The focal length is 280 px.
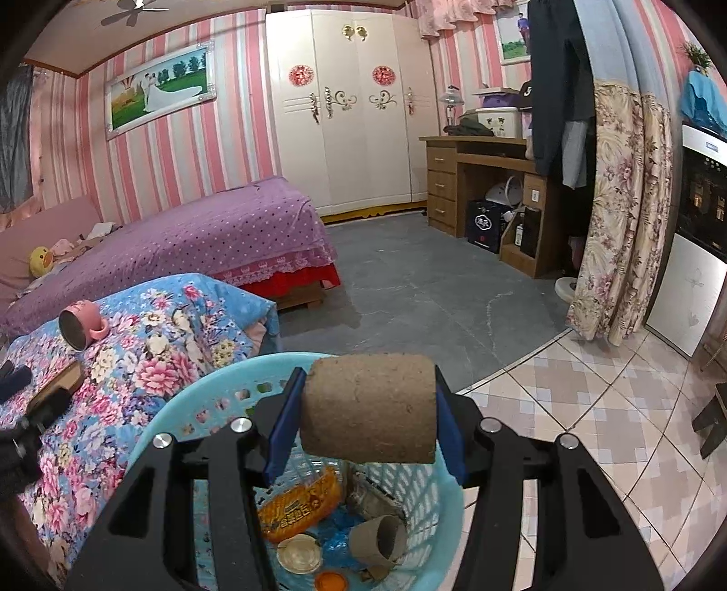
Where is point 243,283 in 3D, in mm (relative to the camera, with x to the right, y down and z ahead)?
(-473, -60, 1028)

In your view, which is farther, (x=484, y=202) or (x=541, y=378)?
(x=484, y=202)

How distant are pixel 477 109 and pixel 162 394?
2299 mm

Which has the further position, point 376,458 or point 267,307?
point 267,307

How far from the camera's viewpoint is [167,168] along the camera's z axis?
6.980ft

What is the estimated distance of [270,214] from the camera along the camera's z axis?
0.972 meters

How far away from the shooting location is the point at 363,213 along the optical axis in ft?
8.303

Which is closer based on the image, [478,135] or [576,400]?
[576,400]

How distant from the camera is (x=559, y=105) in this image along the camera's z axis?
0.720 m

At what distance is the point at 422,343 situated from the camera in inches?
39.46

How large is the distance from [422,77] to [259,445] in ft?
9.983

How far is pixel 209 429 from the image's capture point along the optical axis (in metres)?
0.219

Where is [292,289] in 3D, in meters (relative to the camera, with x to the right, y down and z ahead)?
(-0.304, -0.037, 1.159)

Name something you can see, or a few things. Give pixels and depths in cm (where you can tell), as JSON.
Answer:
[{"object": "orange wrapper", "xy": [300, 505], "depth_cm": 26.9}, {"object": "round metal lid", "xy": [299, 553]}, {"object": "cardboard tube", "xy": [369, 407], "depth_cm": 9.8}, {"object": "tiled floor", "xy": [591, 409], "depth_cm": 60.4}, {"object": "turquoise basket", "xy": [218, 400], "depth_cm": 22.6}]

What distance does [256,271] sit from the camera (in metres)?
1.026

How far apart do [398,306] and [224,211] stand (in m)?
0.875

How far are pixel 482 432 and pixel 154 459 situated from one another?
0.094 m

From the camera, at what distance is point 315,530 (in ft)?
0.879
